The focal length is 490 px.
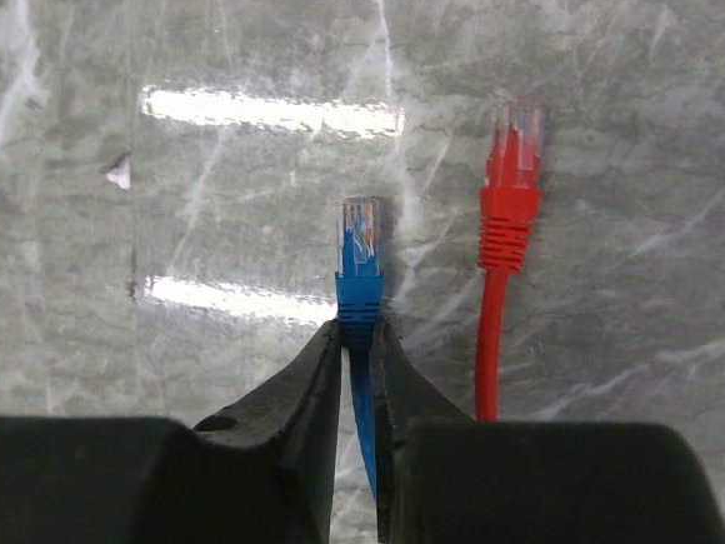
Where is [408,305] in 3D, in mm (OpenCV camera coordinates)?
(14, 10, 147)

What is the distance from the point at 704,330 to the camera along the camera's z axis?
0.13 metres

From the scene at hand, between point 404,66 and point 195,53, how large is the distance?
0.06 meters

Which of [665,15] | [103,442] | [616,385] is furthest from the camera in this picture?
[616,385]

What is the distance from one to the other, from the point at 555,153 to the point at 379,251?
5.5 centimetres

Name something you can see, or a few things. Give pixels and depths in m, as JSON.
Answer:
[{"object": "red plug", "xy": [513, 163], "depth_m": 0.123}, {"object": "blue plug", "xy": [360, 256], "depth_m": 0.139}]

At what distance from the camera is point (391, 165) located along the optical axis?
13.9 cm

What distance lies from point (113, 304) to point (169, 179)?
5.0 cm

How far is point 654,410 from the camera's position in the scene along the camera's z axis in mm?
140

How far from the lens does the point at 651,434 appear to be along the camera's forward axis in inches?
1.29

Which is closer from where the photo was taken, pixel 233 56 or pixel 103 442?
pixel 103 442

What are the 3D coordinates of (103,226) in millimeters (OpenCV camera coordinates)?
(-85, -15, 163)

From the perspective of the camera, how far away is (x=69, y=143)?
0.517 feet

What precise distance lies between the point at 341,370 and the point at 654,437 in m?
0.13

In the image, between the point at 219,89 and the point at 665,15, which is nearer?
the point at 665,15

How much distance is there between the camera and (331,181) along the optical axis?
0.470 ft

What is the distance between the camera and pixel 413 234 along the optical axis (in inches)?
5.59

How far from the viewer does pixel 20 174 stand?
0.16 metres
